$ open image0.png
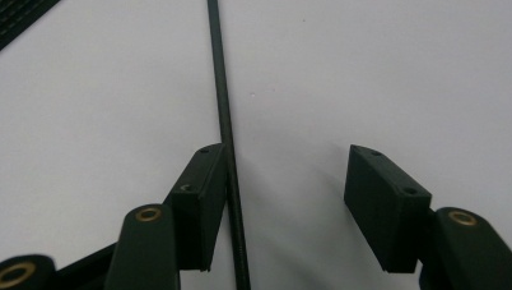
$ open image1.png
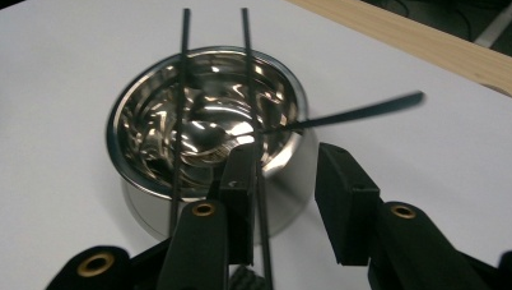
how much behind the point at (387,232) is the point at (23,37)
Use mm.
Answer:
281 mm
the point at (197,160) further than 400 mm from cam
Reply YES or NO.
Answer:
NO
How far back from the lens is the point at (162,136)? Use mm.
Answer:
221 mm
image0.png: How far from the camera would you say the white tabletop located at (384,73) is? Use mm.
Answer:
137 mm
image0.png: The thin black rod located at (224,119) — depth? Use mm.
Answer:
125 mm
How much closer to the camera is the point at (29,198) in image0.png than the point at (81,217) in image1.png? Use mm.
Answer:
94 mm
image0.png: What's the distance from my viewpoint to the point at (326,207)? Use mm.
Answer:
113 mm
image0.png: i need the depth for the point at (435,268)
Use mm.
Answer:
60 mm
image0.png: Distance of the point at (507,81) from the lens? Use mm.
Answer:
136 mm
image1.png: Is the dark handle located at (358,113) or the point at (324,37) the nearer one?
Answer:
the dark handle located at (358,113)
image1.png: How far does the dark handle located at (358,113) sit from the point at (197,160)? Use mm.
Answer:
124 mm
